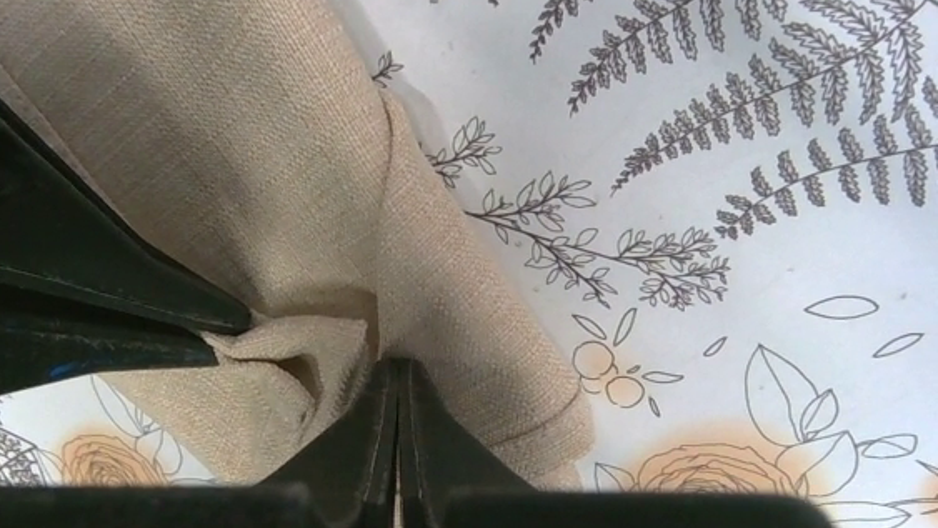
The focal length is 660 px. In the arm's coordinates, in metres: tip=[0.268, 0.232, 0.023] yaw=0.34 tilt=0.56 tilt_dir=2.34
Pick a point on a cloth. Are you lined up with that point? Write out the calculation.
Cloth: pixel (155, 25)
Spot straight below the gripper: (410, 356)
Gap right in the picture ≈ -0.049 m
Gap up in the picture ≈ 0.075 m
Picture right, in the arm's axes = (cos(yaw), sin(yaw)) = (cos(0.34), sin(0.34)) = (0.943, 0.333)
Picture up, in the arm's axes = (-sin(yaw), cos(yaw)) = (-0.333, 0.943)
Move = gap right * picture right + gap up * picture up = -0.049 * (0.943, 0.333) + 0.075 * (-0.333, 0.943) = (-0.071, 0.054) m
Target = tip + move = (0.268, 0.232) + (-0.071, 0.054) = (0.197, 0.286) m
Distance to move = sqrt((-0.071)^2 + 0.054^2) = 0.089 m
Lined up (within 0.02 m)? 0.089 >= 0.02, so no
